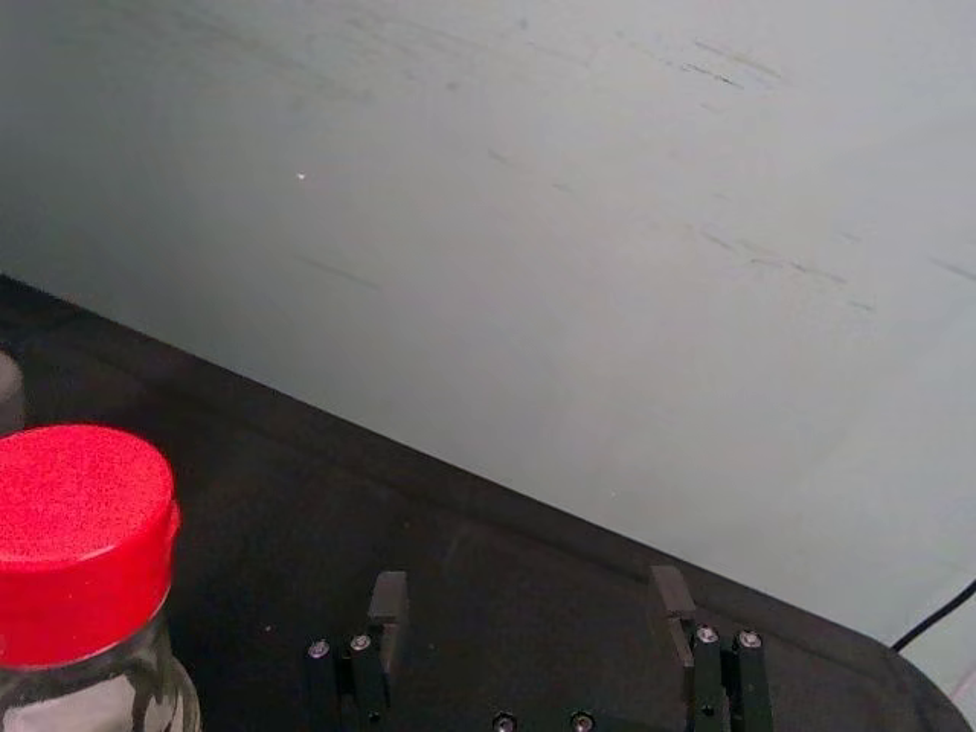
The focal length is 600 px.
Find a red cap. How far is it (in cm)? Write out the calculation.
Location: (89, 517)
Edges: (89, 426), (89, 654)
Apparent span = 654 − 426 = 228 px
Actual span ≈ 3.5 cm
Depth = focal length × actual span / apparent span = 600 × 3.5 / 228 = 9.2 cm
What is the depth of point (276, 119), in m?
0.620
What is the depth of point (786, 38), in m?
0.498
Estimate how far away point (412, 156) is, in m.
0.607
